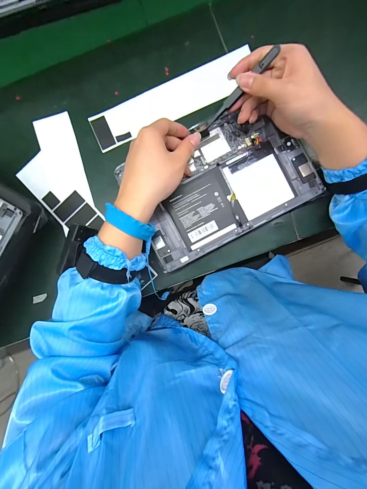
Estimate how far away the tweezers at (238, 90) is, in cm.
28.4
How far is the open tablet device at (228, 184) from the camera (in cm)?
33.6
